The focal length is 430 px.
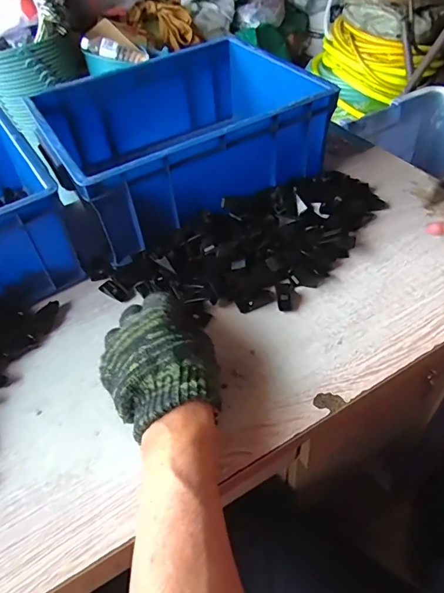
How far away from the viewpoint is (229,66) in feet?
2.27

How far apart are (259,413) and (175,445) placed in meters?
0.10

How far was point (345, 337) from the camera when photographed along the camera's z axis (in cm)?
43.6

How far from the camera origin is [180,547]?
0.27 m

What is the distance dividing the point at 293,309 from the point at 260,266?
0.07 meters

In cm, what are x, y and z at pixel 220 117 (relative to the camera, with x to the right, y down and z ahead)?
(-0.3, -31.4, 75.7)

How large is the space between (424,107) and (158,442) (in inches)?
35.14

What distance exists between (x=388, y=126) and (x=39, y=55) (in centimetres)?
107.3

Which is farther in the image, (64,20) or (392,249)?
(64,20)

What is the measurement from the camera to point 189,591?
0.834ft

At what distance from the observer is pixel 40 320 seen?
0.47 metres

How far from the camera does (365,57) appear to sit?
183.1cm

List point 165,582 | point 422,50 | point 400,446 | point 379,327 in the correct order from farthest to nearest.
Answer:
point 422,50, point 400,446, point 379,327, point 165,582

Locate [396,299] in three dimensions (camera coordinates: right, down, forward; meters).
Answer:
(0.188, 0.003, 0.463)

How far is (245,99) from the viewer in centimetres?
72.5

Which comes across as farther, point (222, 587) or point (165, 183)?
point (165, 183)

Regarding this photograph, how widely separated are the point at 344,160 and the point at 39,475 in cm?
56.5

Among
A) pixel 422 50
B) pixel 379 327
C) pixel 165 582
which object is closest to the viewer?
pixel 165 582

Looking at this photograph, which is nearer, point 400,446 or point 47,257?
point 47,257

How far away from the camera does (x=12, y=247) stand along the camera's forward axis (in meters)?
0.44

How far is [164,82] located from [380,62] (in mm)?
1528

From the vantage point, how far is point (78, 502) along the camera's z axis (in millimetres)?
349

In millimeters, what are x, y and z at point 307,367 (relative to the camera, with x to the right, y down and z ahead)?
(83, 69, 417)
